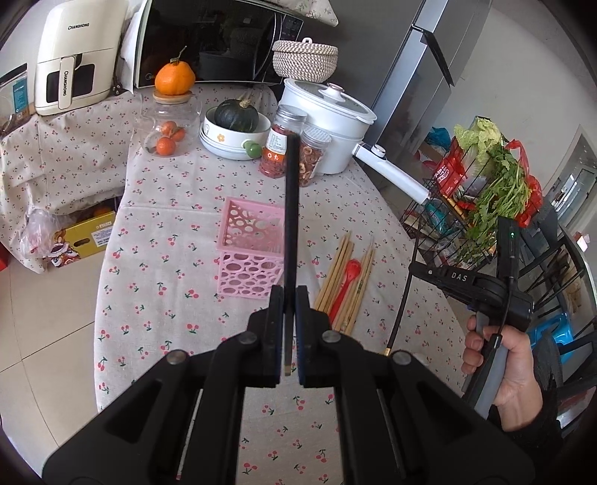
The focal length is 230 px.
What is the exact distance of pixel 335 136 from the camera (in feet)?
1.451

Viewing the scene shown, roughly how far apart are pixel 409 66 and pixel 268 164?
0.540 metres

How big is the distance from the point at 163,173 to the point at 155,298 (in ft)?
0.814

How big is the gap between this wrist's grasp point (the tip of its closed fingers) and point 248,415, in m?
0.171

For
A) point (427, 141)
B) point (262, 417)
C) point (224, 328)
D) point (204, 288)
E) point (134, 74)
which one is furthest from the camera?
point (427, 141)

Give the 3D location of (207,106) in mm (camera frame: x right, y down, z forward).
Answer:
(-233, -370, 556)

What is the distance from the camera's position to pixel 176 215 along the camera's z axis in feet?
1.076

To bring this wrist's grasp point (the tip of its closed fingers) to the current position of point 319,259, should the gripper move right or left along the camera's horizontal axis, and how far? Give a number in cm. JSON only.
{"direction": "right", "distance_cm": 5.1}

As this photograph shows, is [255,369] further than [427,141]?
No

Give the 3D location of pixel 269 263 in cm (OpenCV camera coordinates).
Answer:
(-1.9, 2.9, 23.3)

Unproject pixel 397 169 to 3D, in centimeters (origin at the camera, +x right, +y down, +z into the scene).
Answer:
(25.1, -14.9, 47.1)

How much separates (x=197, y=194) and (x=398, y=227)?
44.4 cm

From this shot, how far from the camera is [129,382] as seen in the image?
6.32 inches

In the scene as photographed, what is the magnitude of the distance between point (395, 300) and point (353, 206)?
9.12 inches

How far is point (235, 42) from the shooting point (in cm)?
42.3

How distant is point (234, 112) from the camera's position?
416mm

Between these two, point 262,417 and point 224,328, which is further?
point 224,328

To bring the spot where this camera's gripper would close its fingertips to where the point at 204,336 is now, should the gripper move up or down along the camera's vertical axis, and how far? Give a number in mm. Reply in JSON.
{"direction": "down", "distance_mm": 82}

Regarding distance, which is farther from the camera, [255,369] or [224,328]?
[224,328]

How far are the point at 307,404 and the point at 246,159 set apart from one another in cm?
45.2

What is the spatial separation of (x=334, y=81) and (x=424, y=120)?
1.852 ft

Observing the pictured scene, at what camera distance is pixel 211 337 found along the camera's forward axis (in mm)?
235

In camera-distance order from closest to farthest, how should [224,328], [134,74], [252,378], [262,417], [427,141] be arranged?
[252,378] < [262,417] < [224,328] < [134,74] < [427,141]

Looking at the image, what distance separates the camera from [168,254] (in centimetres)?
28.4

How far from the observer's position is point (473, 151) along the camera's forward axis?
39.6cm

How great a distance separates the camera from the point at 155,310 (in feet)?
0.754

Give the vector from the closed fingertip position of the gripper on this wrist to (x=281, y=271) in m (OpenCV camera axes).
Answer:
(-0.007, 0.005, 0.112)
